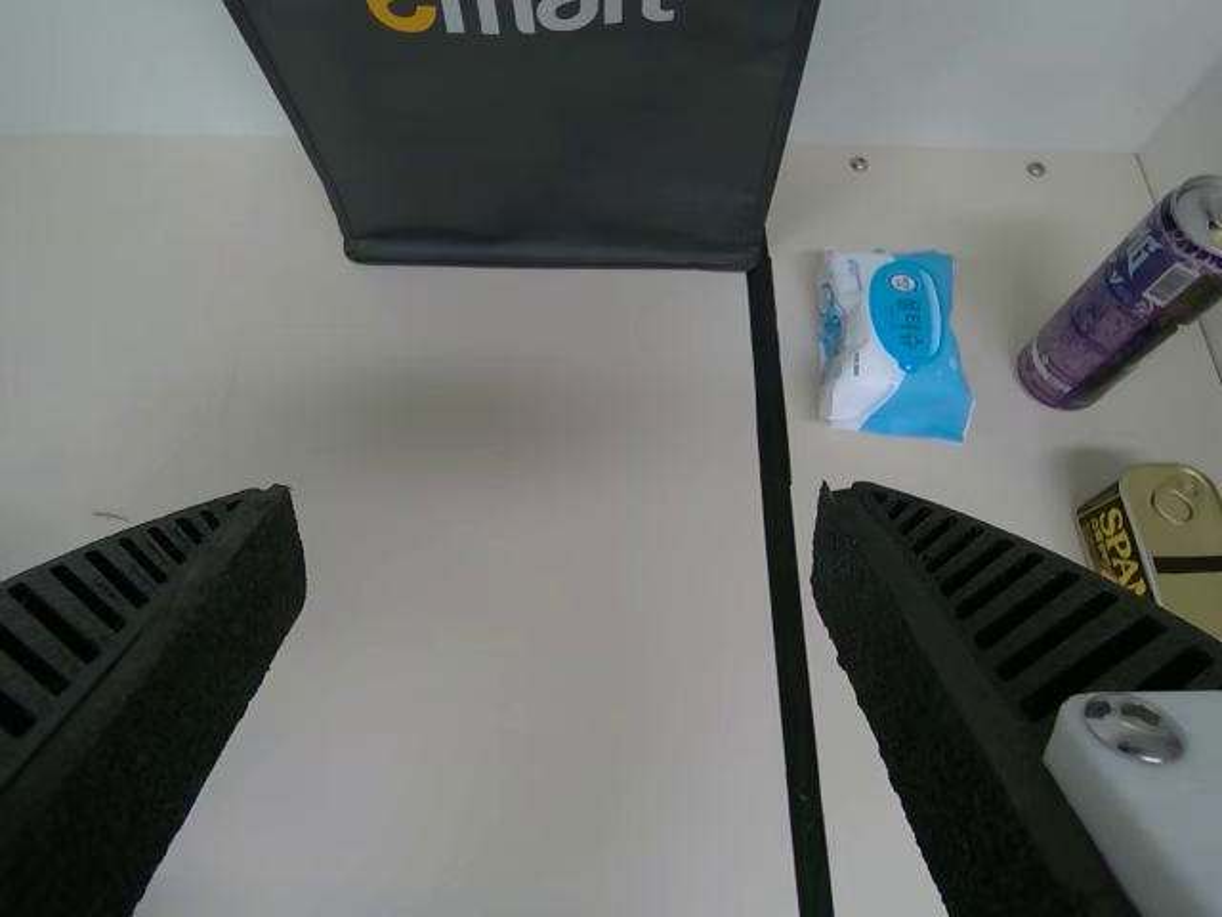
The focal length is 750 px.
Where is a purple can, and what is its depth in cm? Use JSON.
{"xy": [1156, 285], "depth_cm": 38.9}
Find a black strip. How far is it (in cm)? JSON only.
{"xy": [812, 870], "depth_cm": 38.2}
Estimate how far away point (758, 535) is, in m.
0.456
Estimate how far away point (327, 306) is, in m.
0.519
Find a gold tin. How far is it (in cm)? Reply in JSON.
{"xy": [1152, 530], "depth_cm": 41.4}
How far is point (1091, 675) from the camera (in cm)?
7.3
